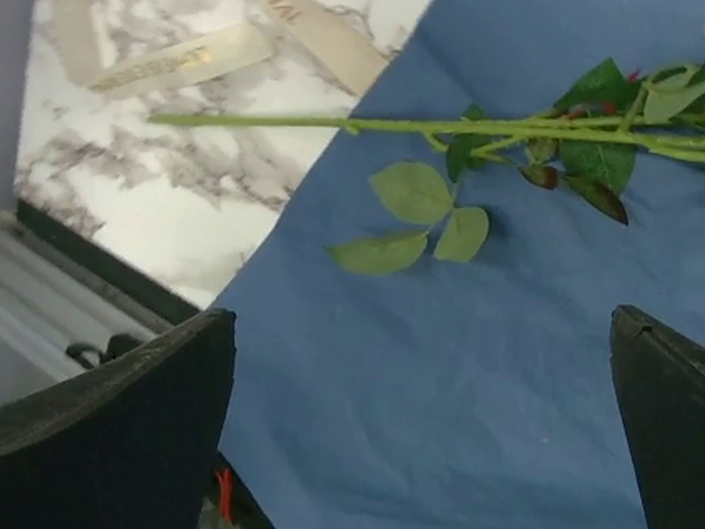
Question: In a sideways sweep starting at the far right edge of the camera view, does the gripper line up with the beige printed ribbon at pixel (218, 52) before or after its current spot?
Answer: After.

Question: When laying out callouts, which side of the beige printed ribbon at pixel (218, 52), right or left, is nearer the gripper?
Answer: Right.

